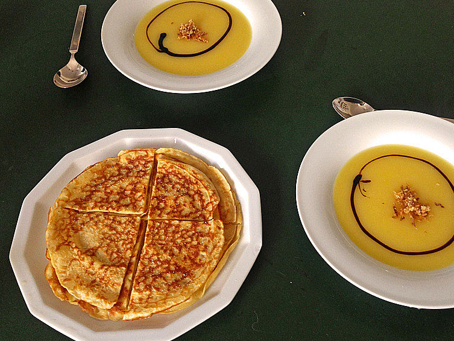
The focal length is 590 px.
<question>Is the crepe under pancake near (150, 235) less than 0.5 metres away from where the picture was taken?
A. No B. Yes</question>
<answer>A</answer>
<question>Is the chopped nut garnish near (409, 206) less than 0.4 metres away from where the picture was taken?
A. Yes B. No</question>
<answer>B</answer>
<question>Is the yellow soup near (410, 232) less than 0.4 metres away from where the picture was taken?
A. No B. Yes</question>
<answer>A</answer>
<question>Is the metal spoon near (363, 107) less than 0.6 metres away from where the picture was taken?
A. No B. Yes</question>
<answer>A</answer>
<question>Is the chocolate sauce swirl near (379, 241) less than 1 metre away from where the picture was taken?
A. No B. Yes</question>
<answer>B</answer>
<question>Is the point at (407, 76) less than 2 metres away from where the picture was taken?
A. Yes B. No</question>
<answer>A</answer>
